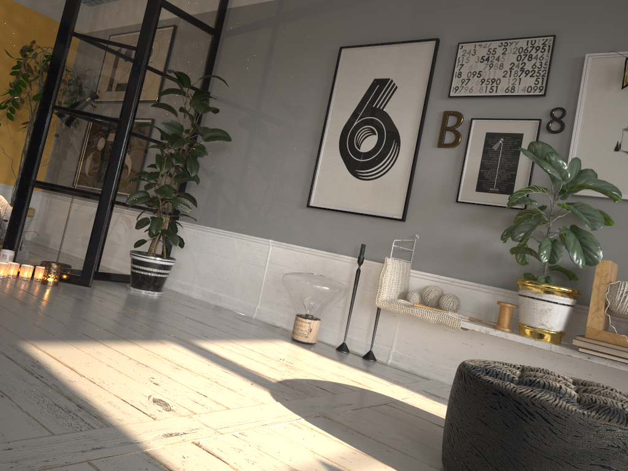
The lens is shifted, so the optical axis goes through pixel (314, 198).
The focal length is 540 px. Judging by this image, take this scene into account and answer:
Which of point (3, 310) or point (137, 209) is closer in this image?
point (3, 310)

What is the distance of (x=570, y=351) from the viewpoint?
2.50 meters

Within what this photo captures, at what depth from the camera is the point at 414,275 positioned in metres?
3.36

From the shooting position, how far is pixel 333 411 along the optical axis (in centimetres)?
211

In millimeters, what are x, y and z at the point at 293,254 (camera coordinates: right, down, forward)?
(-152, 416, 4003)

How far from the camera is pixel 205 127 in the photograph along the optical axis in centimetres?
388

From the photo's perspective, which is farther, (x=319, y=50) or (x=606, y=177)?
(x=319, y=50)

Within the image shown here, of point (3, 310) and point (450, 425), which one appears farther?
point (3, 310)

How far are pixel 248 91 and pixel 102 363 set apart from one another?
9.89ft

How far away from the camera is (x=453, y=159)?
338 centimetres

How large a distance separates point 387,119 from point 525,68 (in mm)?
931

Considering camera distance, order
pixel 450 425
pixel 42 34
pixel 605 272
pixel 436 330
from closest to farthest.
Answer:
pixel 450 425 < pixel 605 272 < pixel 436 330 < pixel 42 34

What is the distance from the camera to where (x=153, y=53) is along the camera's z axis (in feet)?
14.9

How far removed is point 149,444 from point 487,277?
220cm

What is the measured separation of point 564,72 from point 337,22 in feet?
5.87

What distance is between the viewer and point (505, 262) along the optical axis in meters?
3.06

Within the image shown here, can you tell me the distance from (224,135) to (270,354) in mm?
2018

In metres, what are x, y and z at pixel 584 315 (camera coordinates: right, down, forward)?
(1.38, 0.60, 2.76)

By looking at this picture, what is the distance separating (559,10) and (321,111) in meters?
1.73

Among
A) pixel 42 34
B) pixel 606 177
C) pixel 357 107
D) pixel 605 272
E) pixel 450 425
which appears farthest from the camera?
pixel 42 34

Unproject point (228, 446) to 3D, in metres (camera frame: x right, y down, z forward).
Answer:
(-0.24, 0.71, 1.55)

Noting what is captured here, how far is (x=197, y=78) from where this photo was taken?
4.91 meters

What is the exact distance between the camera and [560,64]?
309 cm
